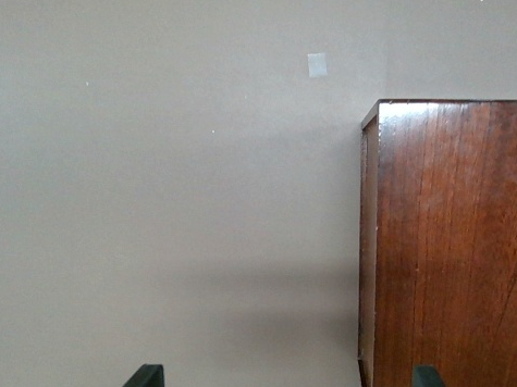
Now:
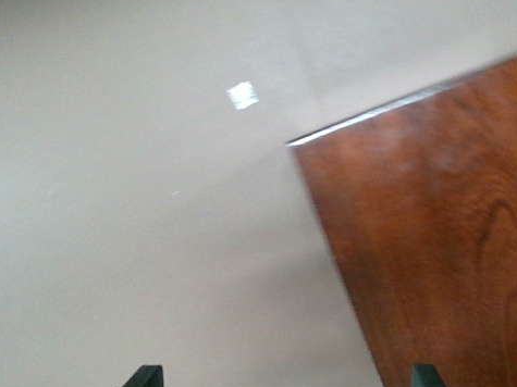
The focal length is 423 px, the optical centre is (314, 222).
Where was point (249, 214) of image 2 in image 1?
[276, 180]
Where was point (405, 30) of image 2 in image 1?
[486, 66]
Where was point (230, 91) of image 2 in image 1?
[305, 57]
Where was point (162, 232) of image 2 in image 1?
[182, 166]
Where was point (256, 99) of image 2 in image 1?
[327, 73]
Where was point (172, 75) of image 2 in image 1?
[257, 20]
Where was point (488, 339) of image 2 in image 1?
[492, 366]
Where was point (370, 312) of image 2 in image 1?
[390, 297]
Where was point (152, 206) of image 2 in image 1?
[183, 136]
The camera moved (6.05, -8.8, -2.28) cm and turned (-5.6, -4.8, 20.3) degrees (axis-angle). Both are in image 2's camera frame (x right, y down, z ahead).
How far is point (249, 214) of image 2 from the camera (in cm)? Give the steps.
Match in image 1: (276, 180)
Lens distortion: small
Without the rotation = (276, 180) rotated by (5.6, 4.8, -20.3) degrees = (291, 149)
Shift in y = 149 - 214 = -65 px
Pixels from centre = 149 - 222 = -73 px
Depth = (focal length · move down - pixels from centre · move ahead) / shift = (423 · (-8.8) - (-73) · (-2.28)) / (-65) = (-3722.4 - 166.44) / (-65) = -3888.84 / (-65) = 59.8 cm
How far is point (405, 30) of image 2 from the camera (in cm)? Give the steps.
Match in image 1: (486, 66)
Lens distortion: small
Without the rotation = (486, 66) rotated by (5.6, 4.8, -20.3) degrees = (459, -50)
Shift in y = -50 - 30 = -80 px
Pixels from centre = -50 - 222 = -272 px
Depth = (focal length · move down - pixels from centre · move ahead) / shift = (423 · (-8.8) - (-272) · (-2.28)) / (-80) = (-3722.4 - 620.16) / (-80) = -4342.56 / (-80) = 54.3 cm
